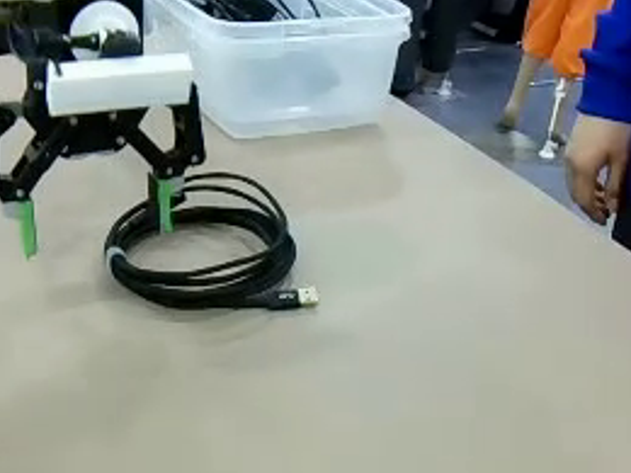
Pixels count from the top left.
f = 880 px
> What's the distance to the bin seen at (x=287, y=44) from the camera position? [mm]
About 773 mm
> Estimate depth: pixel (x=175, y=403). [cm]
About 48.9 cm
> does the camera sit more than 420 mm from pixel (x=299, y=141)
Yes
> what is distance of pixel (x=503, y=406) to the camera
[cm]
About 49.7 cm
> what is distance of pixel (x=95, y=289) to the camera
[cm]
About 59.2 cm
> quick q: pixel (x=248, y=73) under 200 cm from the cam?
Yes
